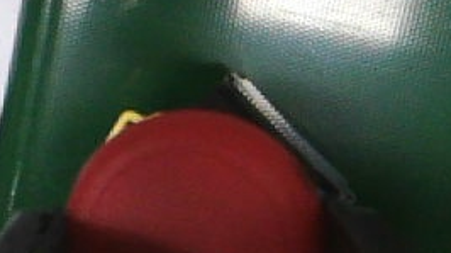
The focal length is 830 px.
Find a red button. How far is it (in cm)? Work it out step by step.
Position in the image: (194, 213)
Edges: (72, 247), (319, 247)
Apparent span = 319 - 72 = 247 px
Actual span: about 3.7 cm
Distance from the camera = focal length * actual span / apparent span = 830 * 3.7 / 247 = 12.4 cm
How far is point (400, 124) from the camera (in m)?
0.190
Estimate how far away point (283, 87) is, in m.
0.189
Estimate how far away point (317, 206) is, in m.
0.128
